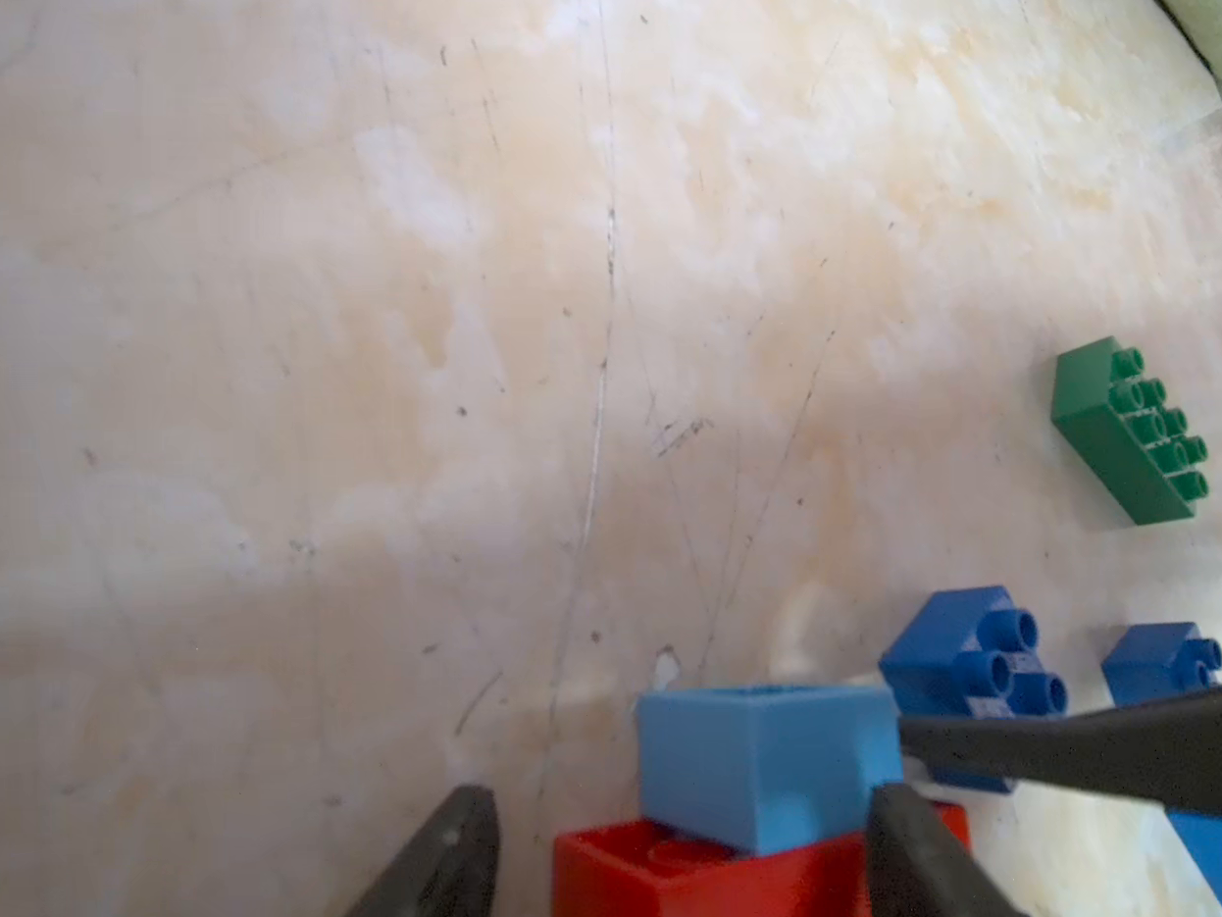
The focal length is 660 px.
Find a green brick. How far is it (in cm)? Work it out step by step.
Position in the image: (1115, 418)
Opposite edges: (1070, 351), (1190, 517)
Apparent span = √((1190 − 1070)² + (517 − 351)²) = 205 px
Real span ≈ 7.1 cm
Depth = focal length × real span / apparent span = 660 × 7.1 / 205 = 22.9 cm
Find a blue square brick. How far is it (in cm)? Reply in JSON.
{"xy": [762, 761], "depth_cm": 9.3}
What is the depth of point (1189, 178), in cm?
41.4
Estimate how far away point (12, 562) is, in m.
0.078
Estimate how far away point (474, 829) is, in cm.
8.8
